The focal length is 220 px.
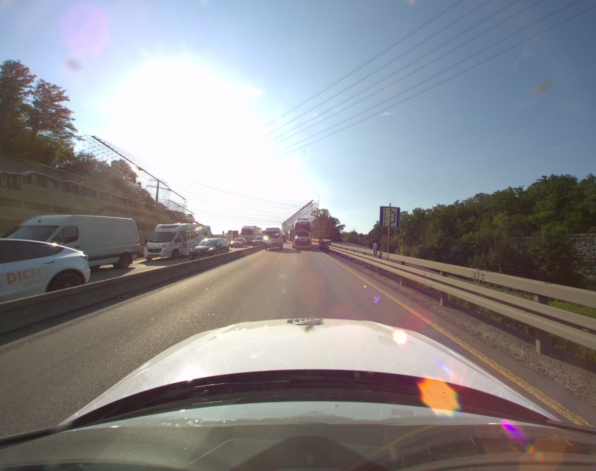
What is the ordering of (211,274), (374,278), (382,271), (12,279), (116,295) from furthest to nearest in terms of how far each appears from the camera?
(382,271) → (211,274) → (374,278) → (116,295) → (12,279)

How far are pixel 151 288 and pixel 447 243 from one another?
74128 millimetres

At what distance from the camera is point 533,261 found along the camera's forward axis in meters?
48.3

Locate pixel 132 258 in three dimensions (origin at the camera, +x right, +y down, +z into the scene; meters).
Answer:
(-9.38, 1.34, 12.30)

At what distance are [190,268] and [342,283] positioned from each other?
687cm

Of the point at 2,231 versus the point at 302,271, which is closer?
the point at 302,271

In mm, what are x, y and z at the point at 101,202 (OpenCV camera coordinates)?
(-54313, -8546, 60297)

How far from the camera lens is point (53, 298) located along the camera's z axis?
437 cm

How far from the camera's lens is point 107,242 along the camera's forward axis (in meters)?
10.8

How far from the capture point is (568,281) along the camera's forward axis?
44.3 meters

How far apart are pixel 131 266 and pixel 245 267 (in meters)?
7.23

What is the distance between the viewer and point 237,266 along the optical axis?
479 inches

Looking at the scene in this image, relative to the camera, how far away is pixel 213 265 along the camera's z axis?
12.3 meters

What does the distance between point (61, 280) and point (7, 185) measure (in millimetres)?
58808

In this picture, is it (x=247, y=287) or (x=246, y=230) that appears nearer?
(x=247, y=287)

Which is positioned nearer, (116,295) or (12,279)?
(12,279)

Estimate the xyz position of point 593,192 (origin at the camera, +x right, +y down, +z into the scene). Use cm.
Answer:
(8672, -1222, 6629)

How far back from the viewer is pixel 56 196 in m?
48.0

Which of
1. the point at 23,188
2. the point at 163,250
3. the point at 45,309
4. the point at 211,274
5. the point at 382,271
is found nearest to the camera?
the point at 45,309

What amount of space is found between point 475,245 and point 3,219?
97.7m

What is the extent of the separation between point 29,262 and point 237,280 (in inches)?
198

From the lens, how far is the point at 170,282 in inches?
314

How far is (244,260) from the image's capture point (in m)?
15.1
